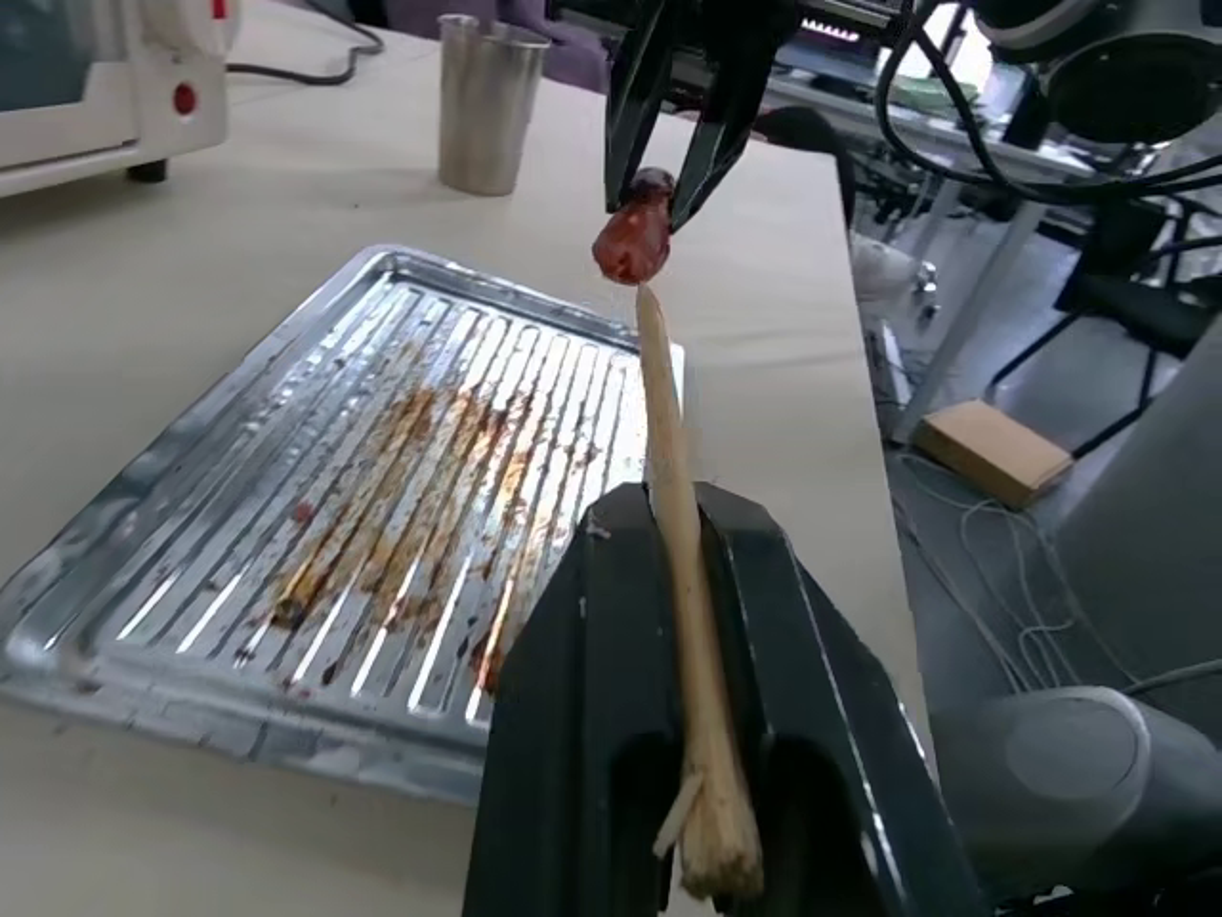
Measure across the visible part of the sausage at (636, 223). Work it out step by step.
True size ~ 1.7 cm
Opposite edges: (617, 212), (669, 244)
Size in the image = sqrt((669 - 617)**2 + (244 - 212)**2) = 61 px
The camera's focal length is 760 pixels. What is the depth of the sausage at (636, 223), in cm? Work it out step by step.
Distance = focal length * true size / size in the image = 760 * 1.7 / 61 = 21.2 cm
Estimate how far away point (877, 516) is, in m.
0.28
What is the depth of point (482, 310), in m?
0.32
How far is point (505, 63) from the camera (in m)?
0.43
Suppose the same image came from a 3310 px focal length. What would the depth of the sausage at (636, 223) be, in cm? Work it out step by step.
Distance = focal length * true size / size in the image = 3310 * 1.7 / 61 = 92.2 cm
